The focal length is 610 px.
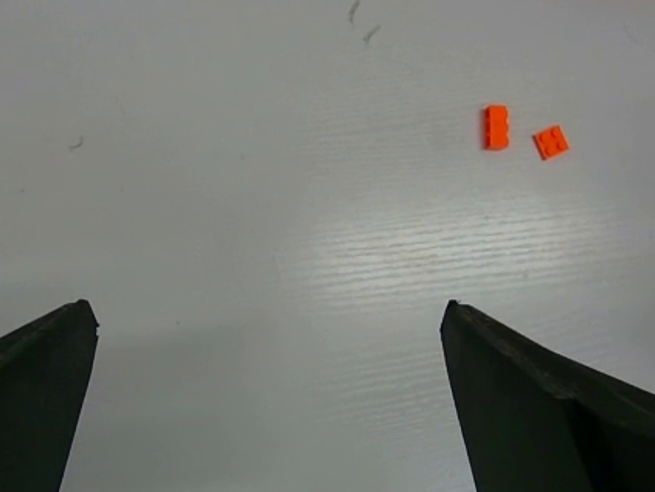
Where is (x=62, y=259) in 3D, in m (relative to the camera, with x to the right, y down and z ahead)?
(-0.136, 0.007, 0.305)

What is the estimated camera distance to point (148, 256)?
1.024ft

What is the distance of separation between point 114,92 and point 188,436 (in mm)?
184

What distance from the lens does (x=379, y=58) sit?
342 mm

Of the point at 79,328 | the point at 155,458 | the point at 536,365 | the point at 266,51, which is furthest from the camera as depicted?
the point at 266,51

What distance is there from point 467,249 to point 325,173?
0.090m

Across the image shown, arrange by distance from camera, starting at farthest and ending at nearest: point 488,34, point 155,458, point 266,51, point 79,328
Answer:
point 488,34 → point 266,51 → point 155,458 → point 79,328

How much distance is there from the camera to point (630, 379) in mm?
352

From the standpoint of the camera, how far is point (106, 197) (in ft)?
1.019

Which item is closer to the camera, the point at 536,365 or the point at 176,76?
the point at 536,365

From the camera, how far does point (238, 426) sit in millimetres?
313

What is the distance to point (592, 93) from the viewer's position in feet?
1.188

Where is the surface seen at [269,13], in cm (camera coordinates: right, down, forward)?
(-3.2, -12.9, 33.3)

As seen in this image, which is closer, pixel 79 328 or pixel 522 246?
pixel 79 328

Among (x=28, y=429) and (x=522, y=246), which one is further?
(x=522, y=246)

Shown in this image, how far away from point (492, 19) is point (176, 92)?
186 mm

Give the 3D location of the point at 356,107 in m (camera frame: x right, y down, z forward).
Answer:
(0.016, -0.076, 0.337)

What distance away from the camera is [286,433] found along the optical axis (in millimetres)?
317

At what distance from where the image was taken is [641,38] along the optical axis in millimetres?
371

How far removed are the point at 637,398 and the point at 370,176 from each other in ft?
0.835

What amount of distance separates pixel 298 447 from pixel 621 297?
20.1 centimetres

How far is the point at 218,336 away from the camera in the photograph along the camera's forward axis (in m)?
0.315

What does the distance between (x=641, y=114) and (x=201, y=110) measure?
0.843 ft
